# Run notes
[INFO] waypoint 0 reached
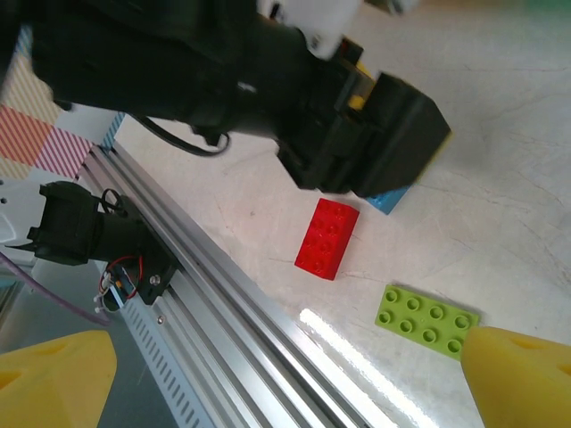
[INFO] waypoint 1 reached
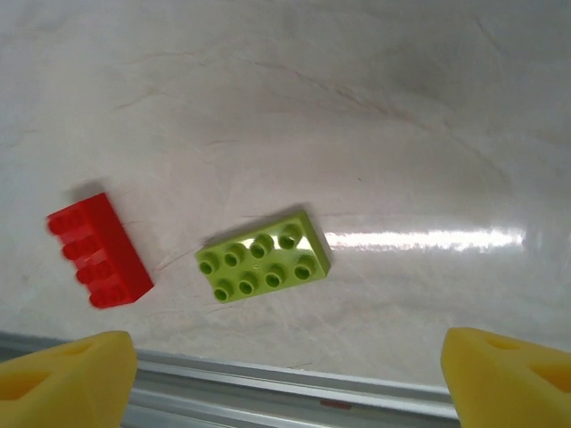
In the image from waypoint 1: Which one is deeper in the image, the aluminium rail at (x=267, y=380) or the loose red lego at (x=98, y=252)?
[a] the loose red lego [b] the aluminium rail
[b]
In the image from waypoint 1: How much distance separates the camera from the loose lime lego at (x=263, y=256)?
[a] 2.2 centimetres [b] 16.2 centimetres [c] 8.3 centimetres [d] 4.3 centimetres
[b]
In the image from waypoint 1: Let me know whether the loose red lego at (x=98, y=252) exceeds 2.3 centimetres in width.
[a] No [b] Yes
[b]
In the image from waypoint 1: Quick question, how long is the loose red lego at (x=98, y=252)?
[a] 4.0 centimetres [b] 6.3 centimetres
[b]
